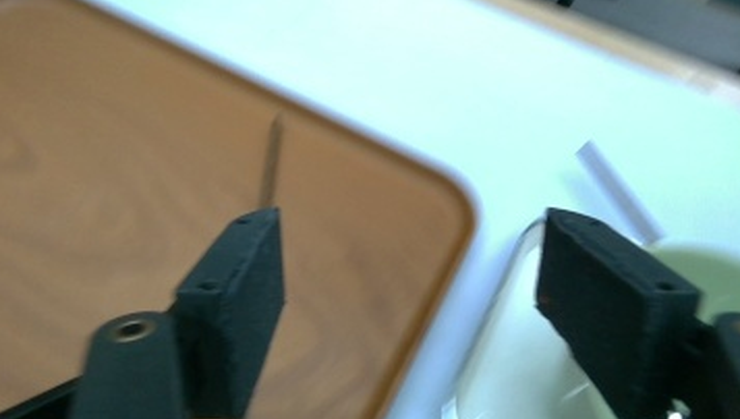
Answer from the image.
<question>camera to the chopstick at (268, 164) distance pls
a. 12.1 cm b. 26.3 cm c. 123.2 cm d. 56.9 cm</question>
<answer>b. 26.3 cm</answer>
<question>Determine the distance from the spot at (423, 13) to the chopstick at (268, 164).
a. 22.6 cm b. 4.8 cm c. 2.2 cm d. 10.4 cm</question>
<answer>a. 22.6 cm</answer>
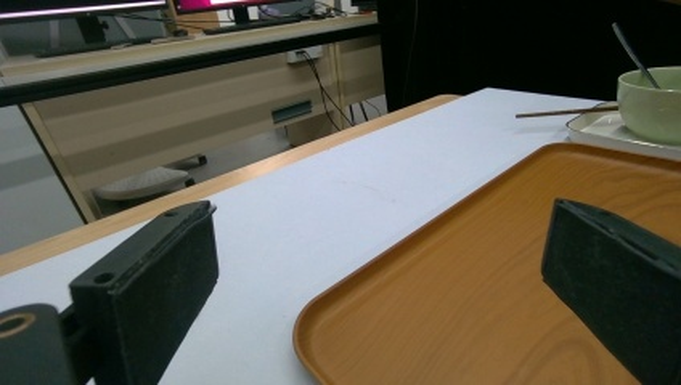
<question>camera to the spot at (519, 244) distance pls
a. 13.8 cm b. 50.1 cm c. 26.3 cm d. 7.2 cm</question>
<answer>c. 26.3 cm</answer>
<question>Determine the distance from the wooden tray at (482, 265) to the spot at (286, 72).
a. 225.2 cm b. 138.9 cm c. 365.2 cm</question>
<answer>b. 138.9 cm</answer>
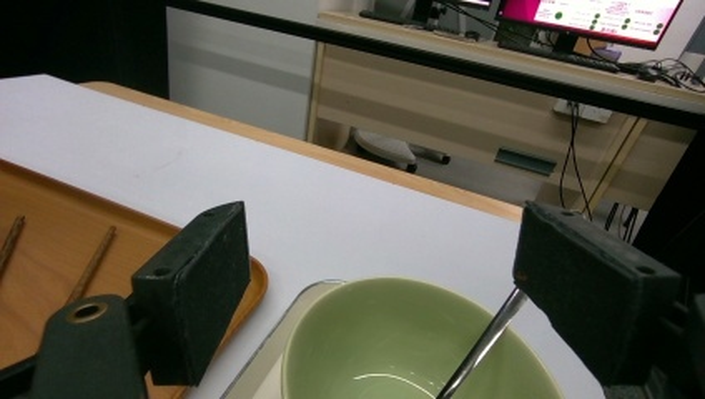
<question>camera to the metal handle at (486, 338) distance pls
a. 17.9 cm b. 31.6 cm</question>
<answer>a. 17.9 cm</answer>
<question>Determine the distance from the bowl at (391, 341) to the metal handle at (486, 338).
a. 2.7 cm b. 10.8 cm c. 5.4 cm</question>
<answer>c. 5.4 cm</answer>
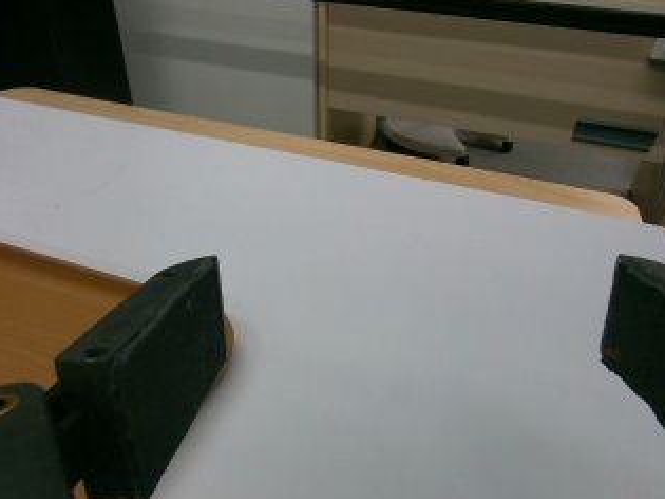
<question>camera to the spot at (328, 259) distance pls
a. 80.8 cm b. 132.6 cm c. 30.0 cm d. 49.3 cm</question>
<answer>c. 30.0 cm</answer>
<question>Determine the distance from the spot at (260, 53) to the spot at (378, 142).
a. 12.3 cm b. 40.1 cm c. 22.2 cm d. 72.3 cm</question>
<answer>d. 72.3 cm</answer>
